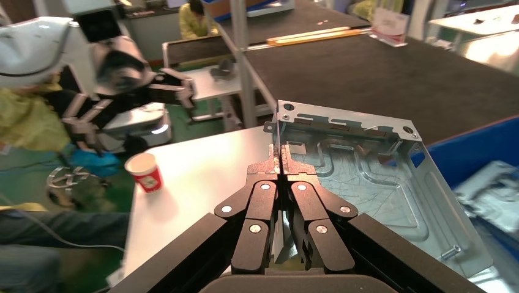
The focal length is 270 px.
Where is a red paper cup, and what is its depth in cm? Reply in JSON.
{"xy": [141, 167], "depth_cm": 77.1}
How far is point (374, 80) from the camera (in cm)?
79.3
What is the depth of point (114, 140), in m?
2.43
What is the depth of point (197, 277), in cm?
8.4
